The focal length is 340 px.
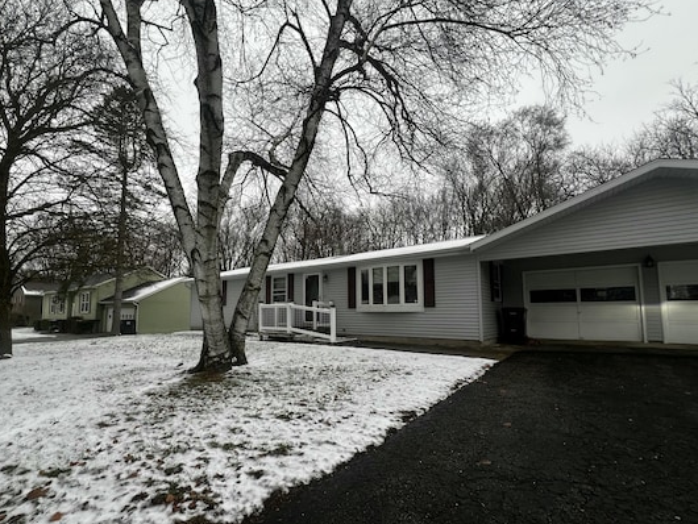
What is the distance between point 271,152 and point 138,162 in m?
3.52

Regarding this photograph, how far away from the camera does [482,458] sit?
8.88 feet

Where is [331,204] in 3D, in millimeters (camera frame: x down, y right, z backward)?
(-1356, -486, -8279)

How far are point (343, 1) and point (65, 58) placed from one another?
585 cm

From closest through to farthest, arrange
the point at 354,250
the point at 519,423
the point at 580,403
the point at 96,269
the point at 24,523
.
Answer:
1. the point at 24,523
2. the point at 519,423
3. the point at 580,403
4. the point at 96,269
5. the point at 354,250

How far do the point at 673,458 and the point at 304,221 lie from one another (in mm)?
6870

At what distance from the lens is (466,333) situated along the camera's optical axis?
919 centimetres

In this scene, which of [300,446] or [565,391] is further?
[565,391]

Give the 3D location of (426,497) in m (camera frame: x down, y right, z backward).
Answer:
(1.51, 0.48, -2.12)

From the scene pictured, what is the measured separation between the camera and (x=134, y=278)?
24.3m

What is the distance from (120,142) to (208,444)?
7706 mm

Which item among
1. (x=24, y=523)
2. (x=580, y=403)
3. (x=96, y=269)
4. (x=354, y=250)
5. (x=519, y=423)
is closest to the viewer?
(x=24, y=523)

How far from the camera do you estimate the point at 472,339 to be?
358 inches

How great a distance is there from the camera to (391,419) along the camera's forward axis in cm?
346

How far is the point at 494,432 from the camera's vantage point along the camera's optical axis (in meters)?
3.26

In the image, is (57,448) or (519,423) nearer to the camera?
(57,448)

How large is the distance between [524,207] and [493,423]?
17.6 meters

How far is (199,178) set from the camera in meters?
5.30

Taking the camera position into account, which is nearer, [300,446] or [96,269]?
[300,446]

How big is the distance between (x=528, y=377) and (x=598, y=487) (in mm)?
3442

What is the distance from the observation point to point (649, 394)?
15.0 feet

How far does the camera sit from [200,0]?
515 centimetres

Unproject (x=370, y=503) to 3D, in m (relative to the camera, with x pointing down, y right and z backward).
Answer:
(1.51, 0.13, -2.02)
